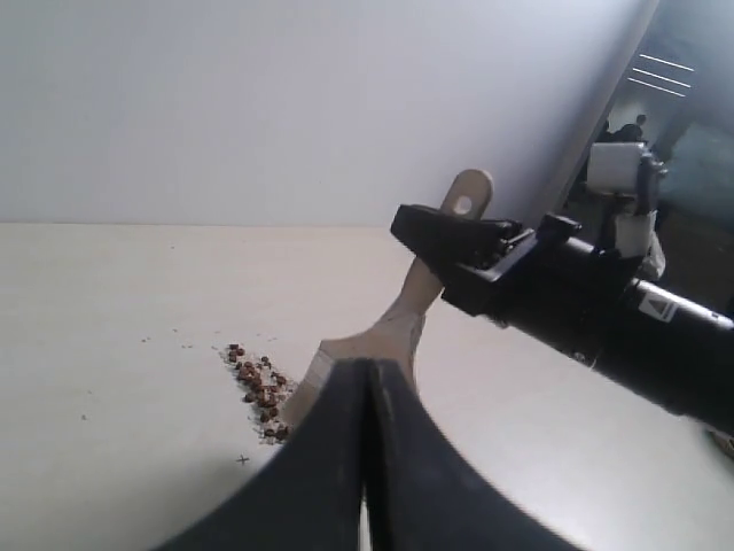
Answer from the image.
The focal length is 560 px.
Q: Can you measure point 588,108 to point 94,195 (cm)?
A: As the crow flies, point 588,108 to point 94,195 is 109.7 centimetres.
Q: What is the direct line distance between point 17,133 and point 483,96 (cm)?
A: Taking depth into account, point 17,133 and point 483,96 are 75.3 centimetres apart.
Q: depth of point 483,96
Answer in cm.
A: From the lens, point 483,96 is about 104.3 centimetres away.
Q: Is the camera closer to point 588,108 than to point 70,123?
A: No
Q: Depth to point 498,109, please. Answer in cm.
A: In this image, the depth of point 498,109 is roughly 109.6 centimetres.
